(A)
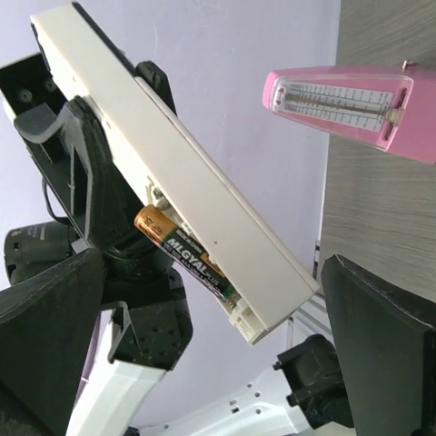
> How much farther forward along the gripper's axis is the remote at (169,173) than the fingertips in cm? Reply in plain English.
Measured along the approach axis, the fingertips are short of the remote at (169,173) by 1.1cm.
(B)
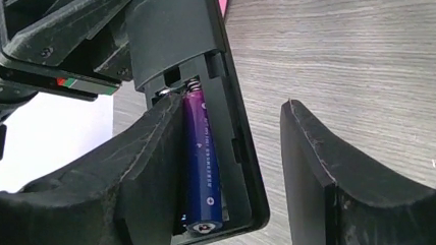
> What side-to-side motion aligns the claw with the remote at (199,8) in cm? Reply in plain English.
The left-right offset of the remote at (199,8) with respect to the end effector is 1.1cm left.
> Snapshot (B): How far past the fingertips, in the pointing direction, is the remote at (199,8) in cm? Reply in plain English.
Looking down the gripper's axis, the fingertips are behind the remote at (199,8) by 2.5cm.
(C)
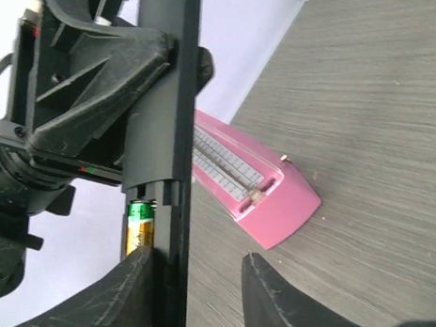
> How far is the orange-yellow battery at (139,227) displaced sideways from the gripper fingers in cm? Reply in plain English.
The lateral shift required before the jaws line up with the orange-yellow battery at (139,227) is 2.1cm left.
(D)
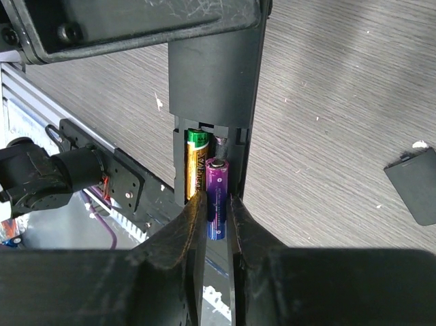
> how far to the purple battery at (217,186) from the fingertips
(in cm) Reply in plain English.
The distance separating the purple battery at (217,186) from the fingertips is 1.2cm.
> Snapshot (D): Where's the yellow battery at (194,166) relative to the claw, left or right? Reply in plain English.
The yellow battery at (194,166) lies to the gripper's left.
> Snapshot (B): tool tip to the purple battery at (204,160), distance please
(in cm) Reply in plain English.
The Euclidean distance from the gripper fingertips to the purple battery at (204,160) is 2.5cm.
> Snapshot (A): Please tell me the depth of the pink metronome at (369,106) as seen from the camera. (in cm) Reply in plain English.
The distance from the camera to the pink metronome at (369,106) is 41.2cm.
